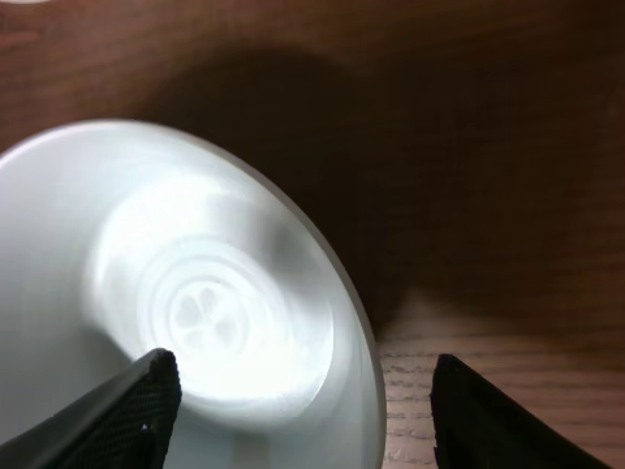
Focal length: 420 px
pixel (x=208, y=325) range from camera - 5.6 inches.
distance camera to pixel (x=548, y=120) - 4.4 inches.
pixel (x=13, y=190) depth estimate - 4.2 inches.
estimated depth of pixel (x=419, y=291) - 4.9 inches.
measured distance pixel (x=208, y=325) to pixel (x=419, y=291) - 2.7 inches.
